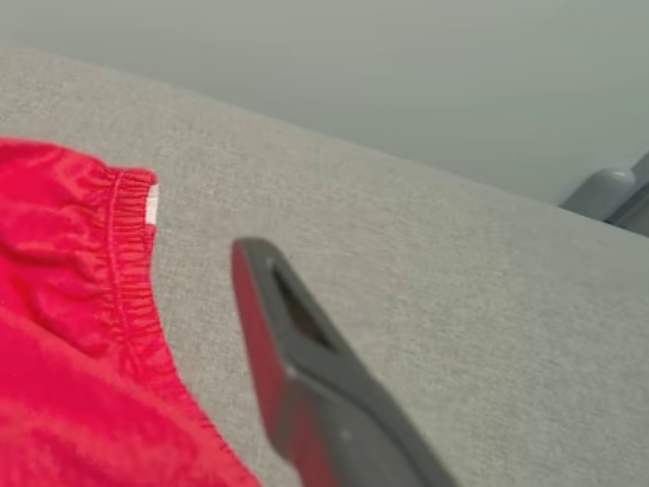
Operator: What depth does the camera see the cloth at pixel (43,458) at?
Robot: ~21.5cm
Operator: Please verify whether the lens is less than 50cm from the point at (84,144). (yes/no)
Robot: yes
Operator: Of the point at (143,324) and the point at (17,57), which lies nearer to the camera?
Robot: the point at (143,324)
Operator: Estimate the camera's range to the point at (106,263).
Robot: ~27.8cm
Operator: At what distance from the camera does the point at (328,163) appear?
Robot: ~42.7cm
